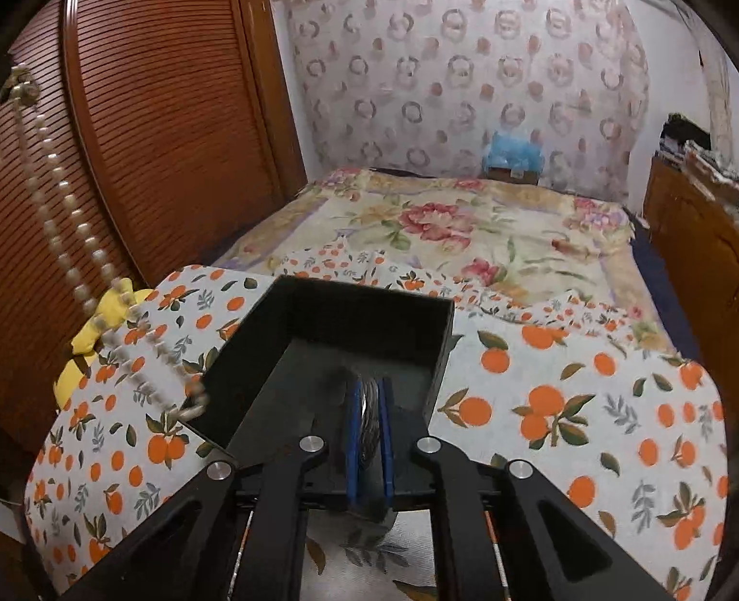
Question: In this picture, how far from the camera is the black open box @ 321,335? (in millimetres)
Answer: 228 millimetres, roughly.

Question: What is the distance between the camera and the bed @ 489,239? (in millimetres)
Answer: Approximately 833 millimetres.

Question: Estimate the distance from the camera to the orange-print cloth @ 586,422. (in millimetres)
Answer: The orange-print cloth @ 586,422 sits about 148 millimetres away.

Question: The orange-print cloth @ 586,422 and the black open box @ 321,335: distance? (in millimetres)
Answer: Close to 208 millimetres.

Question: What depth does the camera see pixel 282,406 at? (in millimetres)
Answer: About 193 millimetres.

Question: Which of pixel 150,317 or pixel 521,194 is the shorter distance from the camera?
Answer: Pixel 150,317 is in front.

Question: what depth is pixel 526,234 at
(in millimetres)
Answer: Maybe 836 millimetres.

